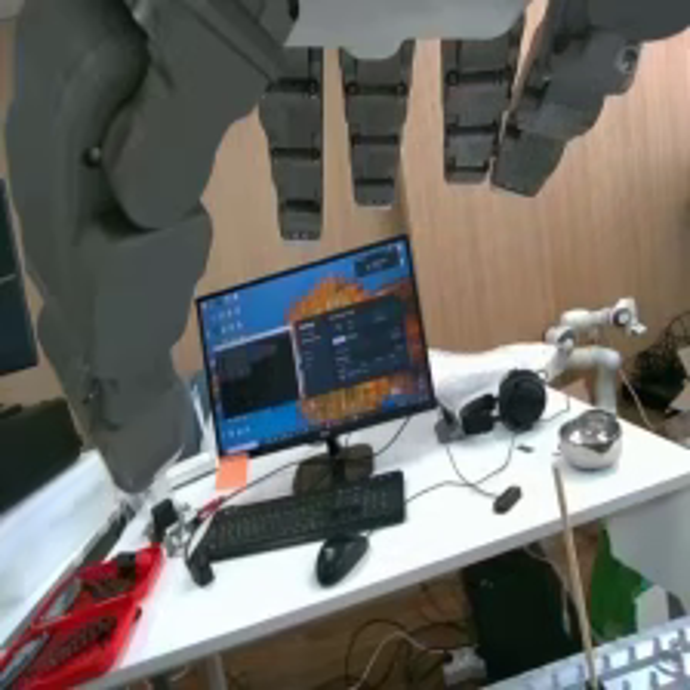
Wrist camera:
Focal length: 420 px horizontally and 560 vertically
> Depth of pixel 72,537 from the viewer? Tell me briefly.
The scene depth at pixel 72,537 is 3.4 ft.
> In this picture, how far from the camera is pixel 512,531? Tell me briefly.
The range from the camera to pixel 512,531 is 2.3 ft.
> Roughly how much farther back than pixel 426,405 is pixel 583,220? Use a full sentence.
The depth gap between pixel 426,405 and the farther pixel 583,220 is 5.4 ft.
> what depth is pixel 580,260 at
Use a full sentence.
In this image, the depth of pixel 580,260 is roughly 8.7 ft.
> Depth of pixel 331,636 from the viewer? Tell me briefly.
Judging by eye, pixel 331,636 is 5.7 ft from the camera.
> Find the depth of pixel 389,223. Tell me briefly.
Pixel 389,223 lies at roughly 8.5 ft from the camera.
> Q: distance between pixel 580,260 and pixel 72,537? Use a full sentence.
Measured in 3D, the distance from pixel 580,260 to pixel 72,537 is 9.2 ft.
